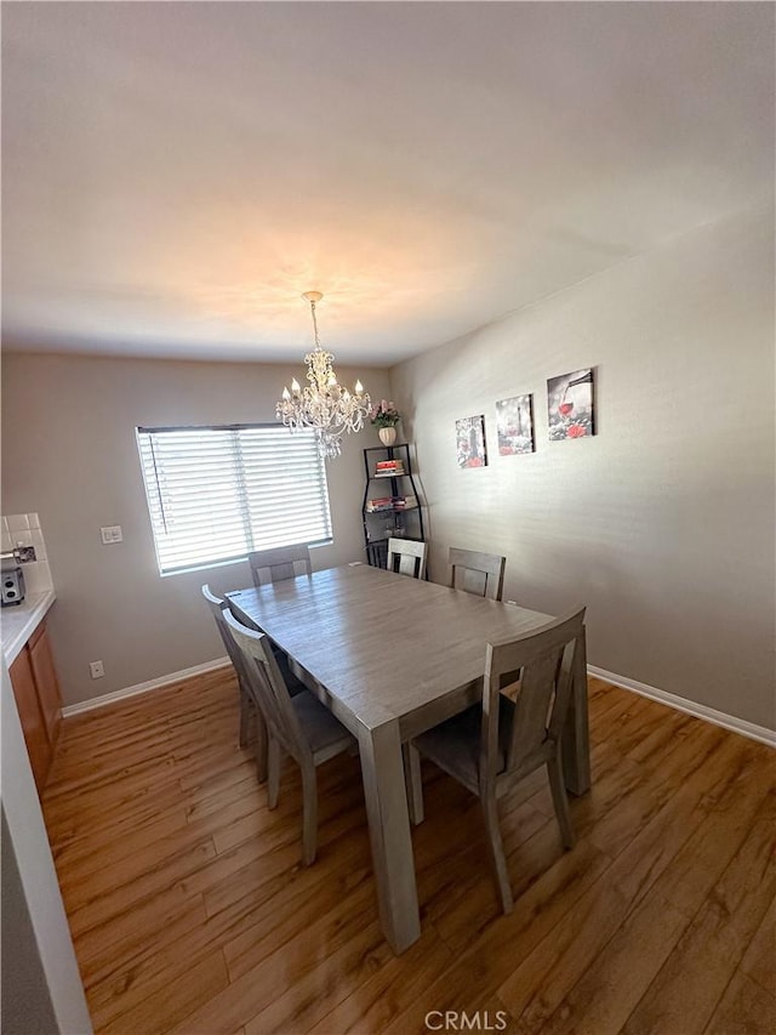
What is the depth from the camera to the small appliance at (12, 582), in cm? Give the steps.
Edge pixels: (13, 562), (13, 606)
Actual span across the view ≈ 27.0 cm
Apparent span = 606 - 562 = 44 px
Focal length ≈ 410 px
Depth = focal length * actual span / apparent span = 410 * 27.0 / 44 = 251.6 cm
